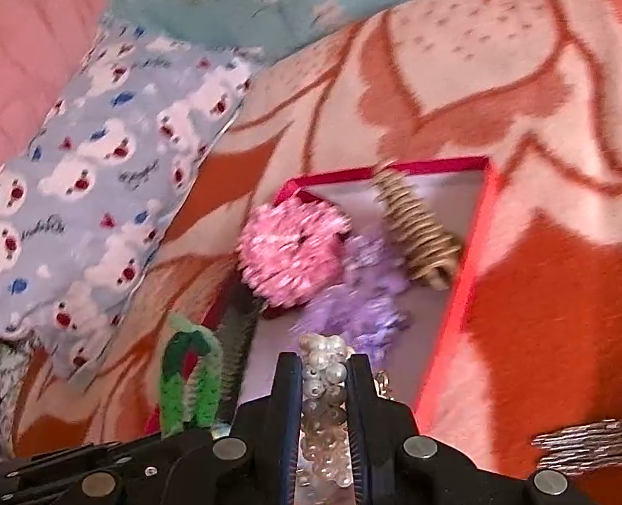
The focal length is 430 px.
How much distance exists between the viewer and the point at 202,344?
214 millimetres

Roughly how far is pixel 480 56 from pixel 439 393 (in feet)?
1.10

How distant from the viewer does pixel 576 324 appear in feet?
0.72

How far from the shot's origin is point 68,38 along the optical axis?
57.5cm

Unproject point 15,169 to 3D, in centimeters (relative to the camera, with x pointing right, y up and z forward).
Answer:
(-38.8, 10.9, 46.2)

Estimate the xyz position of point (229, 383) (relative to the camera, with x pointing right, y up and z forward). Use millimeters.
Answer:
(-63, -101, 320)

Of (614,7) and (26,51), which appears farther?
(26,51)

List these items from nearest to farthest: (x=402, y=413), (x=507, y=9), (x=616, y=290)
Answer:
(x=402, y=413), (x=616, y=290), (x=507, y=9)

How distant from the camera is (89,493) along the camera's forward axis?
62mm

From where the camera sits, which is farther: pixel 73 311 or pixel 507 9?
pixel 73 311

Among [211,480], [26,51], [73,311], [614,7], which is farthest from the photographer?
[26,51]

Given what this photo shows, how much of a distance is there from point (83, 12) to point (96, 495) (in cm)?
80.3

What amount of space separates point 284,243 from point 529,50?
29.8 centimetres

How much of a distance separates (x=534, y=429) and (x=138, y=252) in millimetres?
484

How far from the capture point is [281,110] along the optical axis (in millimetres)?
548

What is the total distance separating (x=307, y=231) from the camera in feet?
1.11

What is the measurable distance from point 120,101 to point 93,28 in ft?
0.82

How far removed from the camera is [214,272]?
45.0cm

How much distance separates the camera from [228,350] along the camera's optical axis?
34.3 cm

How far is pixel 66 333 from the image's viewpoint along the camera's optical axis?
0.47m

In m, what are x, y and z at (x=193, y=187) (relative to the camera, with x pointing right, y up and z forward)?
(-0.170, 0.094, 0.603)

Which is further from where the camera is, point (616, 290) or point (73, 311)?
point (73, 311)

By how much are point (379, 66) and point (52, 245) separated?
0.44m
